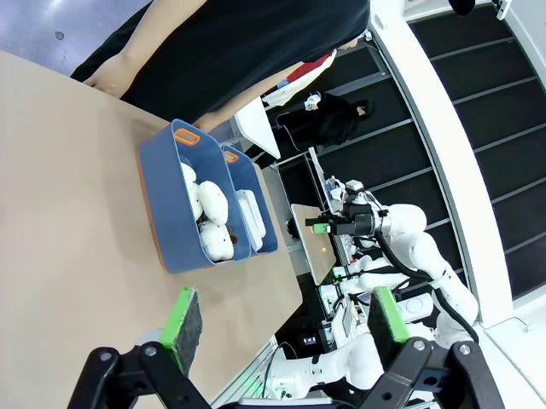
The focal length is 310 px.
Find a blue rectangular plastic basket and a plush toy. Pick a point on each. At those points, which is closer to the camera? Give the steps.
Blue rectangular plastic basket: pixel (159, 204), depth ≈ 51.1 cm
Plush toy: pixel (213, 200), depth ≈ 60.6 cm
Depths: 51.1 < 60.6
Closer to the camera: blue rectangular plastic basket
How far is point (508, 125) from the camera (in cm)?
368.9
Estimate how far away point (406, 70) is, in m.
4.21
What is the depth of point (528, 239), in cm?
366.9
